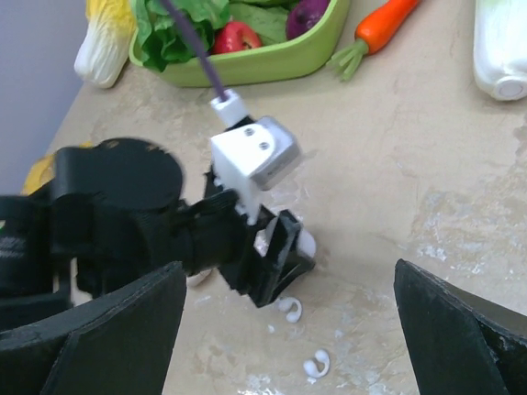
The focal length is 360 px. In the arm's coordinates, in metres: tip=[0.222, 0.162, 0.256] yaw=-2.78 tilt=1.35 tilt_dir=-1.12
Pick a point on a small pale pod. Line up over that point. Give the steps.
Small pale pod: pixel (309, 366)
Where the gripper would land: (385, 345)
Gap right in the image ≈ -0.076 m
Gap up in the image ≈ -0.017 m
Image right, in the arm's axes = (cos(yaw), sin(yaw)) = (cos(-2.78), sin(-2.78)) = (-0.935, -0.354)
Image up, in the arm's axes = (-sin(yaw), cos(yaw)) = (0.354, -0.935)
Move = gap right · image right + gap up · image up = -0.076 · (-0.935, -0.354) + (-0.017) · (0.354, -0.935) = (0.065, 0.043) m
Goal = tip + move = (0.222, 0.162) + (0.065, 0.043) = (0.287, 0.205) m
Distance to move = √(0.065² + 0.043²) = 0.078 m
Lined up already (within 0.02 m)? 0.078 ≥ 0.02, so no
